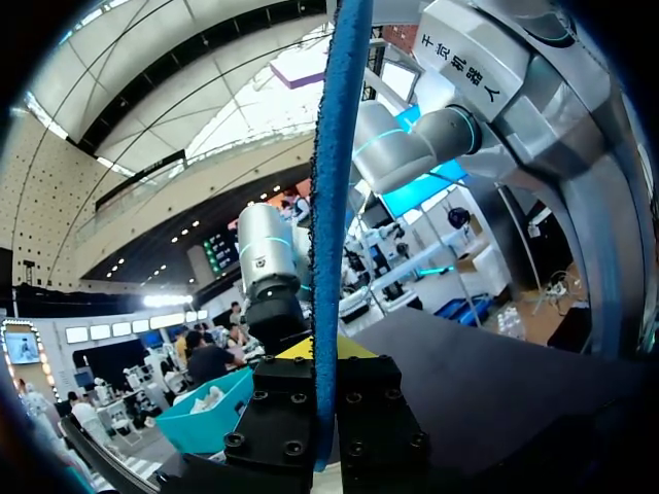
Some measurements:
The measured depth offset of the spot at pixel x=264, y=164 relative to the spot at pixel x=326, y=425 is 5.5 m.
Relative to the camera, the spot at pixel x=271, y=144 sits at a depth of 5.6 m.
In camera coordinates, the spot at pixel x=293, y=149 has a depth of 5.8 m.
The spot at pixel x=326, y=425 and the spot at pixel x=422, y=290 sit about 4.2 m from each other.
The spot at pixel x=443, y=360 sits 0.4 m from the camera.
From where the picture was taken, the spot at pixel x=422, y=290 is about 3.8 m away.
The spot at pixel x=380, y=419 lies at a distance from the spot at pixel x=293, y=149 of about 6.5 m.
